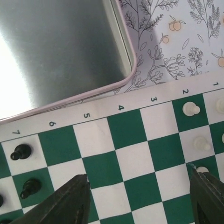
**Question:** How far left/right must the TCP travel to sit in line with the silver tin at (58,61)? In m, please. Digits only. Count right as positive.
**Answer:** -0.090

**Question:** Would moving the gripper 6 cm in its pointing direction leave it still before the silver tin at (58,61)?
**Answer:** Yes.

